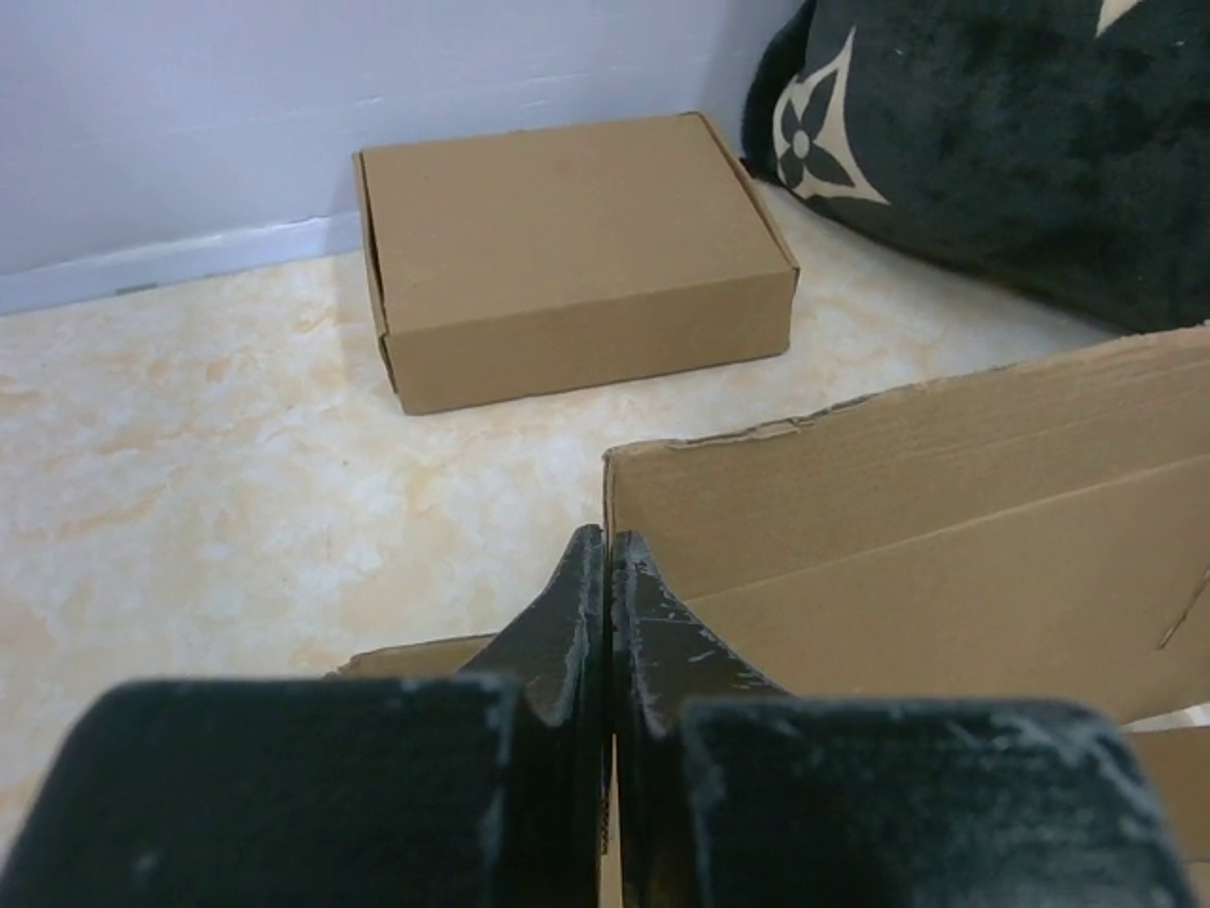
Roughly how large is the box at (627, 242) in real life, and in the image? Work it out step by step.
Actual size ≈ 26.4 cm
Edges: (369, 285), (772, 219)
Size in pixels = √((772 − 369)² + (285 − 219)²) = 408 px
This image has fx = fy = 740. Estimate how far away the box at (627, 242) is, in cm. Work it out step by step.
Distance = focal length × actual size ÷ size in pixels = 740 × 26.4 ÷ 408 = 47.9 cm
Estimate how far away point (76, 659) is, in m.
0.37
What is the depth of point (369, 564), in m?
0.40
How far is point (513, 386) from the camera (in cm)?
46.3
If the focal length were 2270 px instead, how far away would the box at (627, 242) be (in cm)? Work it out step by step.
Distance = focal length × actual size ÷ size in pixels = 2270 × 26.4 ÷ 408 = 146.9 cm
